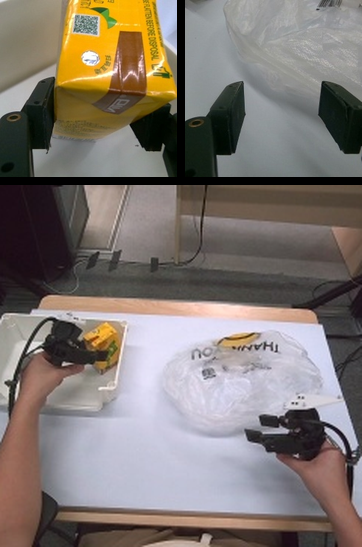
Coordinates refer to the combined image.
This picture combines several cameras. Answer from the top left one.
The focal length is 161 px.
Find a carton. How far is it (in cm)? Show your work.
Position in the image: (108, 69)
Endpoints: (57, 69), (170, 69)
Size in pixels = 170 - 57 = 113 px
True size ≈ 4.2 cm
Depth = focal length × true size / size in pixels = 161 × 4.2 / 113 = 6.0 cm
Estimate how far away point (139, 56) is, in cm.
6.1
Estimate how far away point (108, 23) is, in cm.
6.6
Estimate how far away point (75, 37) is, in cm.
6.3
